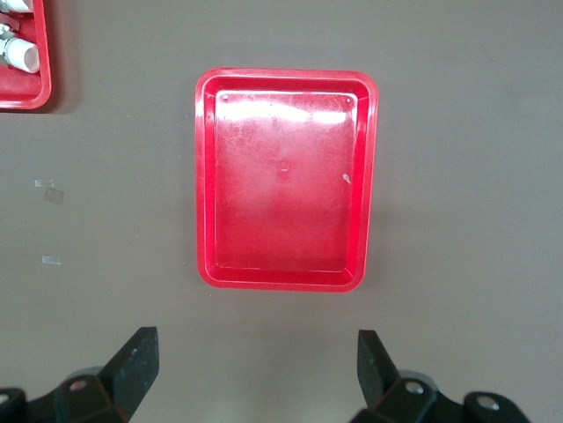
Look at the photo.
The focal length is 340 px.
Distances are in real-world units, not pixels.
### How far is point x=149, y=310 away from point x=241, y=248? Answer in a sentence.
Measured in 3D, the distance from point x=149, y=310 to point x=241, y=248 is 199 mm.

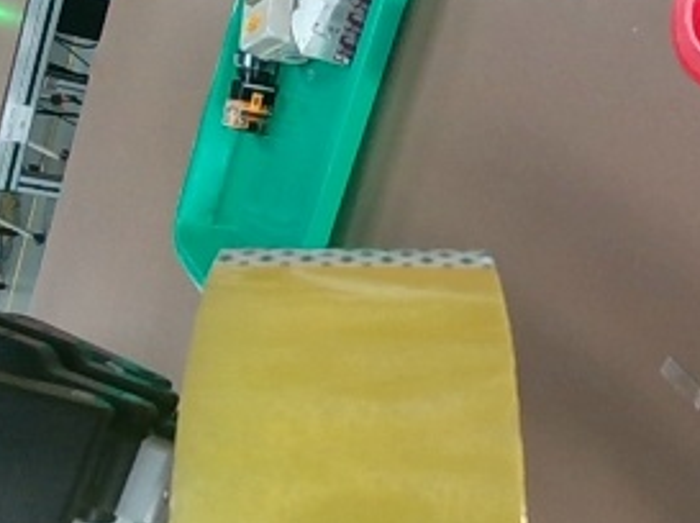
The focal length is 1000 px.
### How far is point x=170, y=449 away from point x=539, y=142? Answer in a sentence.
Measured in 3D, the distance from point x=170, y=449 to point x=539, y=142 is 343 mm.

